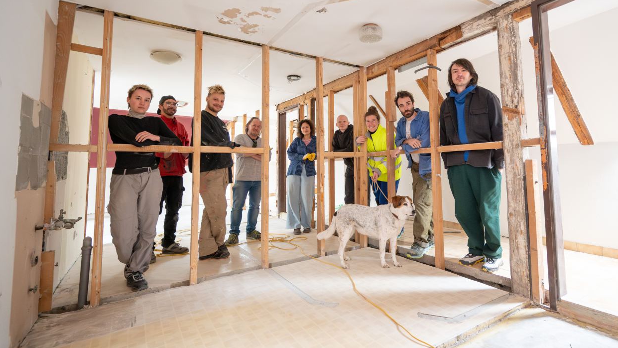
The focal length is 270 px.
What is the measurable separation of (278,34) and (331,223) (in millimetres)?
1870

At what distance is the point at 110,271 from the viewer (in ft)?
7.99

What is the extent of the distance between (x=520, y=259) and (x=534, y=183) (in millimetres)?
565

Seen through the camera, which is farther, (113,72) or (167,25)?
(113,72)

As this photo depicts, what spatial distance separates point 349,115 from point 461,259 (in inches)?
145

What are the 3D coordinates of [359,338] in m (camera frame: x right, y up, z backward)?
(0.27, -0.88, -1.44)

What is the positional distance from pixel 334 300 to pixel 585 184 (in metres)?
3.06

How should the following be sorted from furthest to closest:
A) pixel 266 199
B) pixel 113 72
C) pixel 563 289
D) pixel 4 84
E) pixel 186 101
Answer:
1. pixel 186 101
2. pixel 113 72
3. pixel 266 199
4. pixel 563 289
5. pixel 4 84

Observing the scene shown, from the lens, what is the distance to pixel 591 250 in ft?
9.23

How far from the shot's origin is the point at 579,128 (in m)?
2.77

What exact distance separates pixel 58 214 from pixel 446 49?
367 centimetres

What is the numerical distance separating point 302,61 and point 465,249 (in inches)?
112

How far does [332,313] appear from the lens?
169 cm

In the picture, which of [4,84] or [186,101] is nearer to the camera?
[4,84]

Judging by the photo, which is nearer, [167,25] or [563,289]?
[563,289]

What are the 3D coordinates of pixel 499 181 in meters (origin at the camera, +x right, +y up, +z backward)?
(1.58, -0.06, -2.22)

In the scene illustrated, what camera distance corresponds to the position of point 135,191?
6.67 feet

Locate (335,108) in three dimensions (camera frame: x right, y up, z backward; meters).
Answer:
(0.56, 1.39, -5.70)

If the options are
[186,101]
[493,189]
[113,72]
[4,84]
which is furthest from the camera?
[186,101]

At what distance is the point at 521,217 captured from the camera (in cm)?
197

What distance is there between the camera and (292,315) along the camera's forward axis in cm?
167

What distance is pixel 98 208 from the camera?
189 centimetres

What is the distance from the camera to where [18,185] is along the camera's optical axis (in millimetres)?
1330
